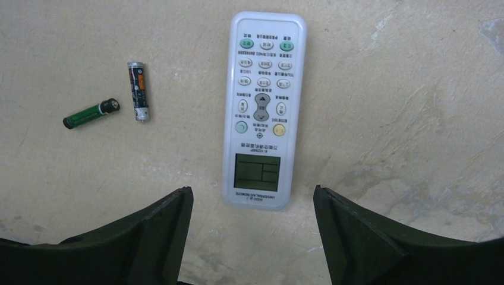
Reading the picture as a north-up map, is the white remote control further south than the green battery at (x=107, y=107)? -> No
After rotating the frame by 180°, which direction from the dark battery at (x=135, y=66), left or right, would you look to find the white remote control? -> Left
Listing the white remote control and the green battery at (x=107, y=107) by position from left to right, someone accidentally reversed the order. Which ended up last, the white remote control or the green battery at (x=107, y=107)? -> The green battery
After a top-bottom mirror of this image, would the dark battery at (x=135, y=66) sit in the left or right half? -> Left
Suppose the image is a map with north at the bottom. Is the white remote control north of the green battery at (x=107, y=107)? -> No
